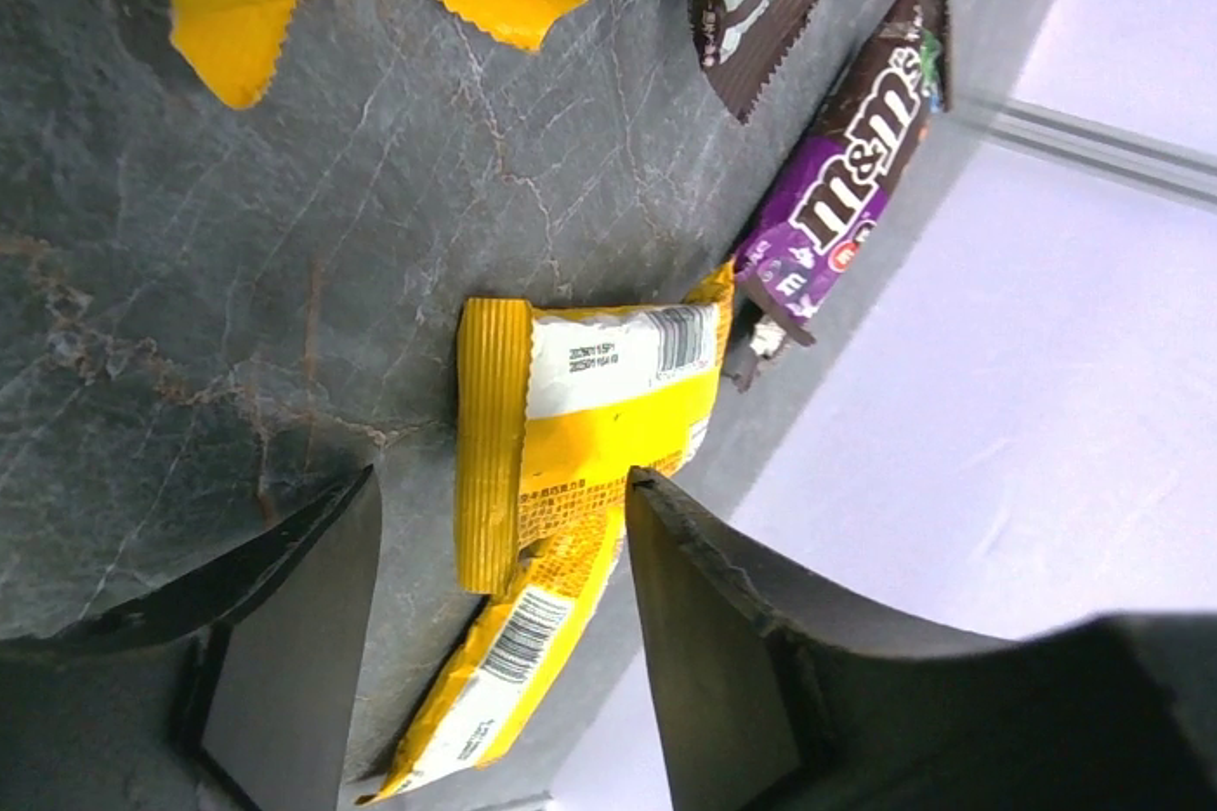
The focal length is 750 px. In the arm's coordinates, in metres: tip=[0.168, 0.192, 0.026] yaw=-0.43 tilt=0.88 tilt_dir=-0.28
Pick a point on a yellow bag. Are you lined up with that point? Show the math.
Yellow bag: pixel (592, 396)
Going straight down, the gripper lands at: (469, 462)
Offset right in the picture ≈ 0.032 m
Offset up in the picture ≈ 0.000 m
Picture right, in the arm's axes = (cos(yaw), sin(yaw)) = (cos(-0.43), sin(-0.43)) = (0.909, -0.417)
Picture up, in the arm's axes = (-sin(yaw), cos(yaw)) = (0.417, 0.909)
Move = offset right × picture right + offset up × picture up = 0.032 × (0.909, -0.417) + 0.000 × (0.417, 0.909) = (0.029, -0.013) m
Goal = tip + move = (0.168, 0.192) + (0.029, -0.013) = (0.197, 0.179) m
Length of the move = √(0.029² + (-0.013)²) = 0.032 m
Lined up (within 0.02 m)? 0.032 ≥ 0.02, so no
